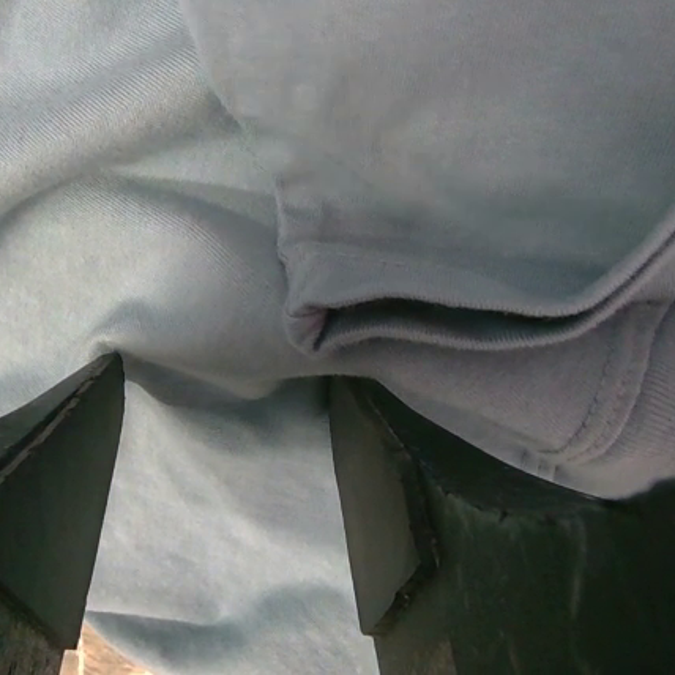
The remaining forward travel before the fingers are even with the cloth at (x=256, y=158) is 1.9 cm.
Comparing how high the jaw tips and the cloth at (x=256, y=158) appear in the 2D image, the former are lower.
